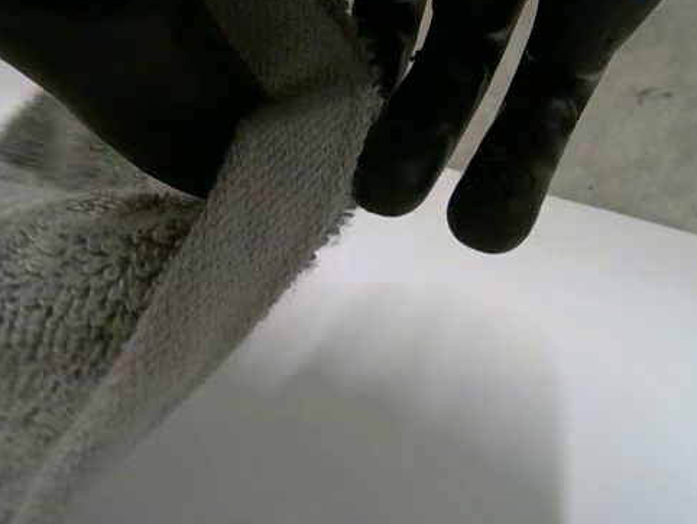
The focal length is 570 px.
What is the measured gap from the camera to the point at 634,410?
230 millimetres

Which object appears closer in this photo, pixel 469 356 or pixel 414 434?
pixel 414 434

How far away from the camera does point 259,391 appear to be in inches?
7.52

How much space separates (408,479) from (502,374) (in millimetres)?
79

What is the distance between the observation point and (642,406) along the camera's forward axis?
235 mm

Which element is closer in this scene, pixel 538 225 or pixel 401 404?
pixel 401 404

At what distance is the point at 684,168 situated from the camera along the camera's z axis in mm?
518

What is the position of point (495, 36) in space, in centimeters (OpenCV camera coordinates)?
(3.1, -4.7, 12.1)

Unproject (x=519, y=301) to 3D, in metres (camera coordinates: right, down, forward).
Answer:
(0.089, 0.021, 0.304)

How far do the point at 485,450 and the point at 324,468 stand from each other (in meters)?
0.06

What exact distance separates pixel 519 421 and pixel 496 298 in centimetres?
10.2

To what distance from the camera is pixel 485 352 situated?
24.7cm

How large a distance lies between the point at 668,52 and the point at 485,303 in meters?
0.34

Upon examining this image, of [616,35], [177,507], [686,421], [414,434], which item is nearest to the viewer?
[616,35]

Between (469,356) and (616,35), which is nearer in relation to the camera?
(616,35)

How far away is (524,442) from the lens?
19.9 cm

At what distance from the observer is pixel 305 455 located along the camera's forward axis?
17.0cm

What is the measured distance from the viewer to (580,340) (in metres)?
0.28

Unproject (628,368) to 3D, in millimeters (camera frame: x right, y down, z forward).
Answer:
(124, 47, 260)

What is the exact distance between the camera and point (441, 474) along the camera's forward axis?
0.582 feet

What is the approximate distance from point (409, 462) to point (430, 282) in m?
0.14

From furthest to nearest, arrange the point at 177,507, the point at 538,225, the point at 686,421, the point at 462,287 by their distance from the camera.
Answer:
1. the point at 538,225
2. the point at 462,287
3. the point at 686,421
4. the point at 177,507

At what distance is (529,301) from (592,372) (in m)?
0.06
